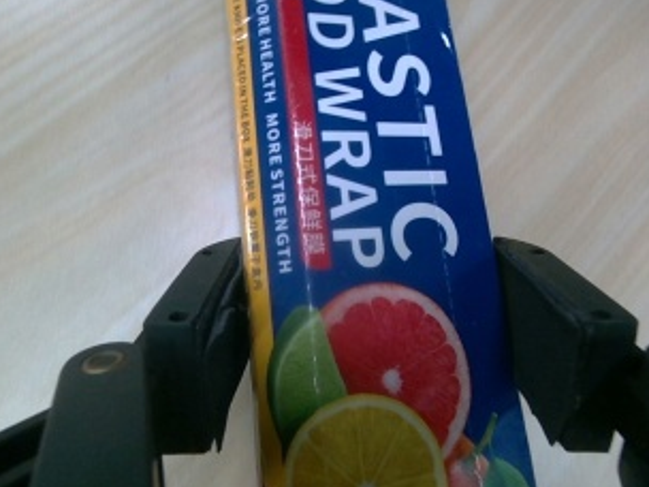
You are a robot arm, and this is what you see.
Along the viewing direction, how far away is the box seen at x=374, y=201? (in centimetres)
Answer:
8.7 centimetres.
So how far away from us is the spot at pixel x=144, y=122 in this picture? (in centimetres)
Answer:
14.3 centimetres.
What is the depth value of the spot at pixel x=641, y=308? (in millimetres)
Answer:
154 millimetres.
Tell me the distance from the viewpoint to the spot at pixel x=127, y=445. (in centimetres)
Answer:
5.2 centimetres.
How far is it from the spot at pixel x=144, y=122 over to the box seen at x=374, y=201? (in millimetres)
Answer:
91 millimetres.
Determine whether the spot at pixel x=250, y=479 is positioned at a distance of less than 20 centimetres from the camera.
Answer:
Yes.
